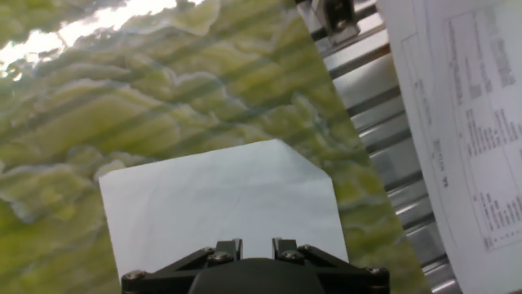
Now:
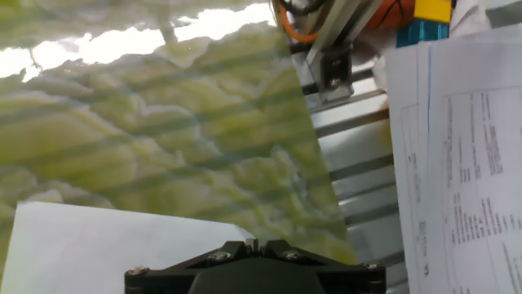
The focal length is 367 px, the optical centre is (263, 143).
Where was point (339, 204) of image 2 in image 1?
[360, 136]
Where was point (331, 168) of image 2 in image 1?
[348, 105]
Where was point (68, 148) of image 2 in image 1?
[120, 123]
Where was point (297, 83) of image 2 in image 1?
[306, 31]
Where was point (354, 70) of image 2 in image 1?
[357, 9]
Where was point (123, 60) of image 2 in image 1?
[149, 39]
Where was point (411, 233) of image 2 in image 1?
[426, 151]
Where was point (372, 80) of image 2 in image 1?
[376, 15]
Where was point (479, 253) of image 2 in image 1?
[496, 161]
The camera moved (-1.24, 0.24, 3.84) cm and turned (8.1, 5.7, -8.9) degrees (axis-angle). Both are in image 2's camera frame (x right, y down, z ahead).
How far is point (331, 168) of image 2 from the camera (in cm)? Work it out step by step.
Match in image 1: (348, 105)
Lens distortion: small
With the camera's turn undone = (348, 105) rotated by (-8.1, -5.7, 8.9) degrees = (311, 168)
Disparity in x = 311 - 331 = -20 px
Pixels from centre = 311 - 263 = 48 px
Depth = (focal length * move right - pixels from centre * move ahead) / disparity = (367 * (-1.24) - 48 * 3.84) / (-20) = (-455.08 - 184.32) / (-20) = -639.4 / (-20) = 32.0 cm
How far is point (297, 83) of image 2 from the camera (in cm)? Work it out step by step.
Match in image 1: (306, 31)
Lens distortion: small
With the camera's turn undone = (306, 31) rotated by (-8.1, -5.7, 8.9) degrees = (281, 91)
Disparity in x = 281 - 297 = -16 px
Pixels from centre = 281 - 263 = 18 px
Depth = (focal length * move right - pixels from centre * move ahead) / disparity = (367 * (-1.24) - 18 * 3.84) / (-16) = (-455.08 - 69.12) / (-16) = -524.2 / (-16) = 32.8 cm
